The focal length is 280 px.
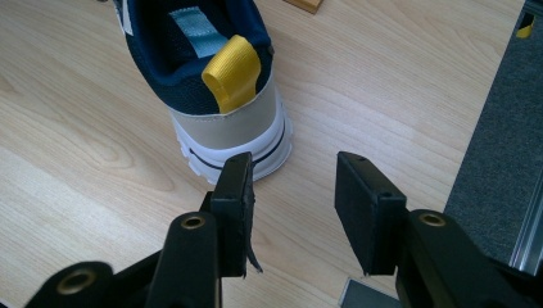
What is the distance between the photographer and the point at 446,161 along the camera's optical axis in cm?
21.4

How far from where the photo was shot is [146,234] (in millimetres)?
197

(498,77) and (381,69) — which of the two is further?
(498,77)

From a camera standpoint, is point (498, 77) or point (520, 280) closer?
point (520, 280)

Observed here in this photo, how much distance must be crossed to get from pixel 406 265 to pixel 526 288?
0.078 feet

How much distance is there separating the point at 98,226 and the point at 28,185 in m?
0.062

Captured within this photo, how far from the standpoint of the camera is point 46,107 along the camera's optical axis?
22.0 centimetres

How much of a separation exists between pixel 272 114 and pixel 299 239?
0.299 feet

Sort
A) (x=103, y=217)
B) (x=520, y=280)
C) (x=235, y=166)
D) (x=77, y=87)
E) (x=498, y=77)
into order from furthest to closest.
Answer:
(x=498, y=77) → (x=77, y=87) → (x=103, y=217) → (x=235, y=166) → (x=520, y=280)

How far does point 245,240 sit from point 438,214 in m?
0.052

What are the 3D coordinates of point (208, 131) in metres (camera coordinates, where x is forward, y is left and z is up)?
(0.154, 0.035, 0.012)

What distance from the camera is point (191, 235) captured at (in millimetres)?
66

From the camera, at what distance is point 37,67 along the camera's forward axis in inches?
8.97

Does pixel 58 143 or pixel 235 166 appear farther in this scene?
pixel 58 143

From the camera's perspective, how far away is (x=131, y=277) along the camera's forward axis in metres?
0.063

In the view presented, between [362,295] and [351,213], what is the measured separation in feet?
0.429

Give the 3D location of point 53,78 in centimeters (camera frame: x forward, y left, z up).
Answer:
(22.6, 17.8, 6.1)

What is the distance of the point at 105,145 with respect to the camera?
0.213 meters

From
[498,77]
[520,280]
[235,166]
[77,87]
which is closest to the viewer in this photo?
[520,280]

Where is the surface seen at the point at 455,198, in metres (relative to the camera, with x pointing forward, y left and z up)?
(0.843, -0.559, -0.135)

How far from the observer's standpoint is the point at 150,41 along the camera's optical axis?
147 millimetres

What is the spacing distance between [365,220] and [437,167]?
0.545 feet

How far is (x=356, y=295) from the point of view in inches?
7.46
